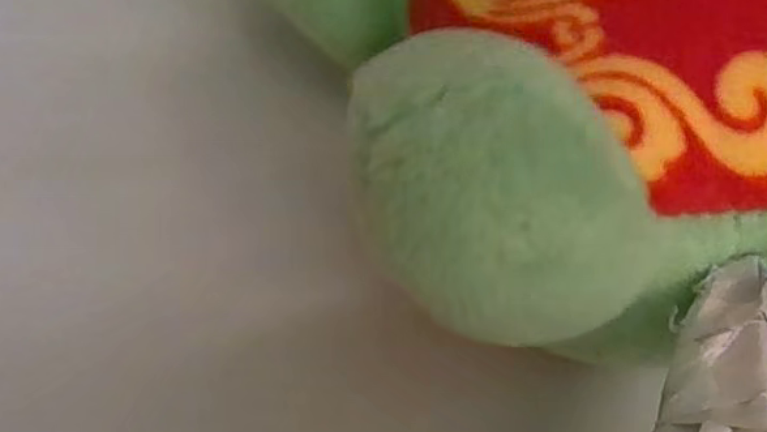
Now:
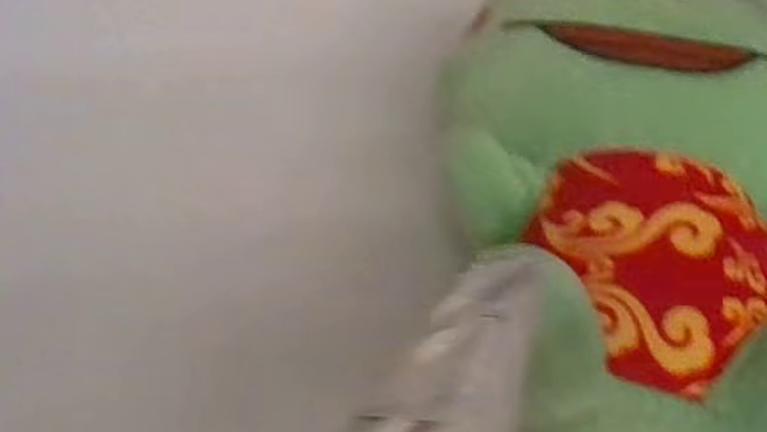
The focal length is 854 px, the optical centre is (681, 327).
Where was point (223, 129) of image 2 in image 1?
out of view
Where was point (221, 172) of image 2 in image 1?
out of view
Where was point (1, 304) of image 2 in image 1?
out of view
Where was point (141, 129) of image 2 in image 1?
out of view
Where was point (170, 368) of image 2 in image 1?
out of view
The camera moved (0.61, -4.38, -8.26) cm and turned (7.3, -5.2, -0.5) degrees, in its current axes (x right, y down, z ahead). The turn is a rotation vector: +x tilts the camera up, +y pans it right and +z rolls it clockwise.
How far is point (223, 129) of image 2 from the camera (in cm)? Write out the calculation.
Match in image 1: out of view, so can't triangulate
Estimated depth ~ 30.0 cm
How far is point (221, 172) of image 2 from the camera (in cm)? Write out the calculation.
Match in image 1: out of view, so can't triangulate
Estimated depth ~ 28.7 cm
